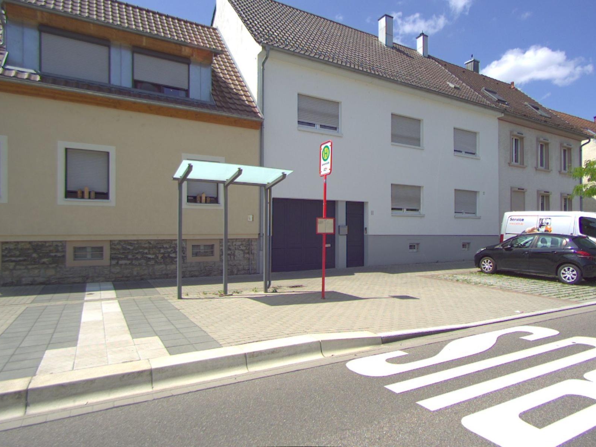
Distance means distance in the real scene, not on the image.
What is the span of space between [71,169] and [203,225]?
377 centimetres

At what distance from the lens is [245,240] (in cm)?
1214

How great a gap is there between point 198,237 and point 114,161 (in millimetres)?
3115

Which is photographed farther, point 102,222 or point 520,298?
point 102,222

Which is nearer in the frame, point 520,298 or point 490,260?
point 520,298

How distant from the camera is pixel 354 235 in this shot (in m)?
14.8

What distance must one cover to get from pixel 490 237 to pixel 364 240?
8218 mm

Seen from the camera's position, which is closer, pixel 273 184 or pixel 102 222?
pixel 273 184

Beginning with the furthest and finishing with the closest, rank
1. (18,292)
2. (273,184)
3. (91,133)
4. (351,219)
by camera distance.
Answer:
(351,219), (91,133), (18,292), (273,184)

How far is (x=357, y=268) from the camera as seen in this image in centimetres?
1455

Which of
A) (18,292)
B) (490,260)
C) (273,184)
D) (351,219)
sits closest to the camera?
(273,184)

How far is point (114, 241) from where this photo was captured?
10276mm

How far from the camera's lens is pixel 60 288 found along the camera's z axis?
9586mm

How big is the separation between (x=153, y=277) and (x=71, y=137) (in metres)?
4.21

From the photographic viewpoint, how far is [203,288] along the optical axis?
9.74 meters

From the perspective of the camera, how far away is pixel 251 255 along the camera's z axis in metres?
12.3

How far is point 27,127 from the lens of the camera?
931 cm

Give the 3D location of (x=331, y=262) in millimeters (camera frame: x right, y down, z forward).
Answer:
(1291, 1435, 14174)

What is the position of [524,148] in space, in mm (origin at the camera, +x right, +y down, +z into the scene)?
(12759, -4074, 20489)

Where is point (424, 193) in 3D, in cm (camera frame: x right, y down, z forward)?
(566, -128, 1642)

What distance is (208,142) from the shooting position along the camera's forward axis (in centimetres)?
1154

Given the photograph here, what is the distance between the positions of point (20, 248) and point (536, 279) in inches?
587

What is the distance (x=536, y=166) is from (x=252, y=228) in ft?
60.0
